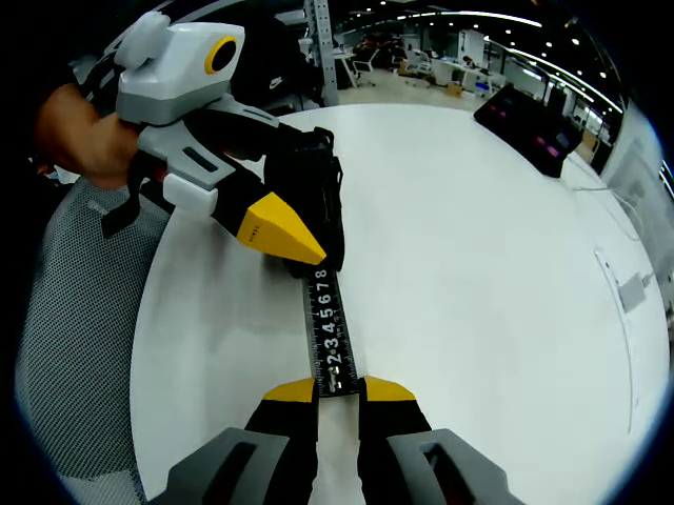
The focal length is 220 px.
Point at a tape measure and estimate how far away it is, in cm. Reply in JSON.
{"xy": [335, 376], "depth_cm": 10.7}
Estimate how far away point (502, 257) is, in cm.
16.1
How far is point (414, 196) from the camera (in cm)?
21.0
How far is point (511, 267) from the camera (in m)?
0.15
